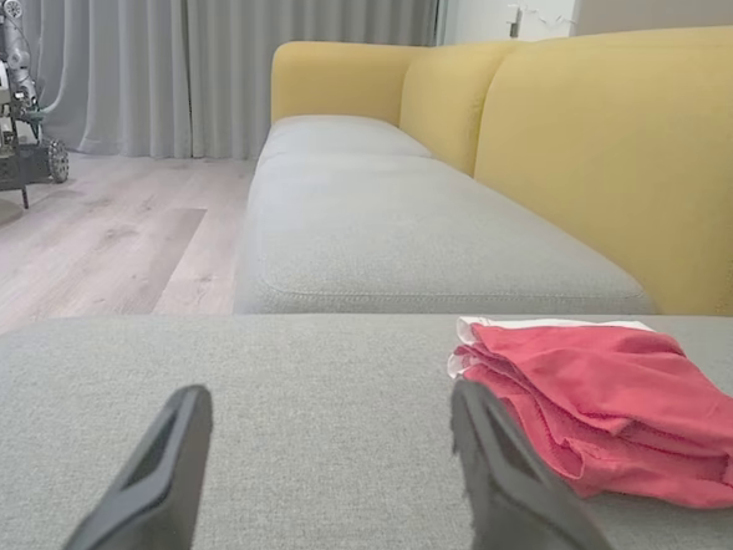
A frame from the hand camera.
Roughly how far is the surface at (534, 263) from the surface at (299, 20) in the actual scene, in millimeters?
3371 millimeters
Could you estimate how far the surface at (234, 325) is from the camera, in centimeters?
54.6 centimeters
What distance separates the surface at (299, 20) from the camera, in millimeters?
3808 millimeters
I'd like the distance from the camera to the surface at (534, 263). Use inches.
33.7 inches
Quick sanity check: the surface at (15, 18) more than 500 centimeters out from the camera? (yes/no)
No
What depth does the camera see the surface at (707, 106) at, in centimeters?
84.8 centimeters
